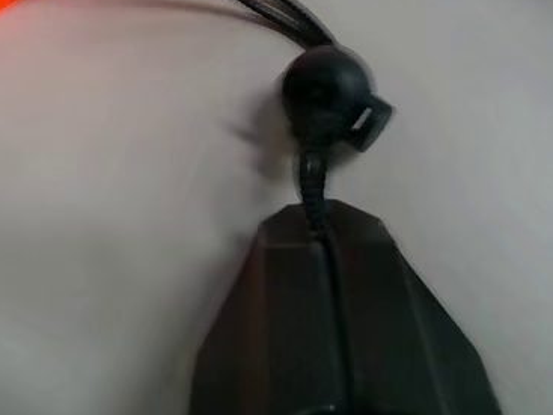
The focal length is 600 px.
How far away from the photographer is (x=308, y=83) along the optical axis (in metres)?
0.100

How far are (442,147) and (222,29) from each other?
0.165 ft

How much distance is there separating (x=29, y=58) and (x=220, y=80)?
0.040 m

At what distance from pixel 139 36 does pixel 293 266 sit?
0.229ft

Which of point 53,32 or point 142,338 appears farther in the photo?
point 53,32

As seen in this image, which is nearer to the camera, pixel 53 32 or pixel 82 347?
pixel 82 347

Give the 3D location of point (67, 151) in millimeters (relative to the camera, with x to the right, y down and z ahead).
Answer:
(-38, -10, 107)

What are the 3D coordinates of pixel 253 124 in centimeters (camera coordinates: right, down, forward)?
(-0.4, -1.6, 11.2)

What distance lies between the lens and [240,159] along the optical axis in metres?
0.108

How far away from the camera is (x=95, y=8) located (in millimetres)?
124

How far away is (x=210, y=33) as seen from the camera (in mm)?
121

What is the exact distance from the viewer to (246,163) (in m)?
0.108

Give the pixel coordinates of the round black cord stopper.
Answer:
(327, 92)

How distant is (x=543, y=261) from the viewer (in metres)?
0.099

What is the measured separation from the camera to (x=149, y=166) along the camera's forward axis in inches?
4.20

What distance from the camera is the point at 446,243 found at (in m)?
0.101

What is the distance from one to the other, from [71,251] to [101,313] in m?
0.012
